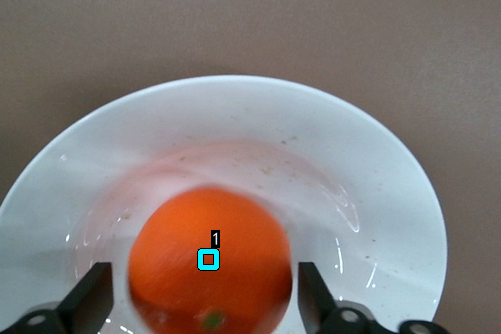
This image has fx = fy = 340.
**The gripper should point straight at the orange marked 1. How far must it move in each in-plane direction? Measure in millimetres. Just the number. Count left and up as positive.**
-3, +21

